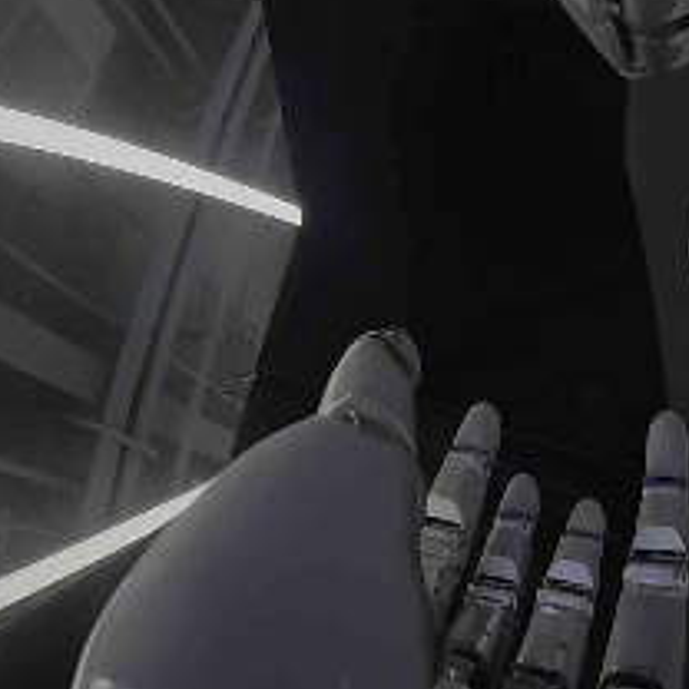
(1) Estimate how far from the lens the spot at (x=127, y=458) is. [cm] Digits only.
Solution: 208.6
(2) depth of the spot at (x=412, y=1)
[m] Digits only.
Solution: 1.149
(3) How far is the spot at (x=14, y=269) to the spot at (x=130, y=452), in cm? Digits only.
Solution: 92.4
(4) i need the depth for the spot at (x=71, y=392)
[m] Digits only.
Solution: 2.002
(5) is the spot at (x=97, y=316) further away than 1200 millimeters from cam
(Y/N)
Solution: Y
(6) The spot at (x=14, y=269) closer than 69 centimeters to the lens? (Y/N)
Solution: N
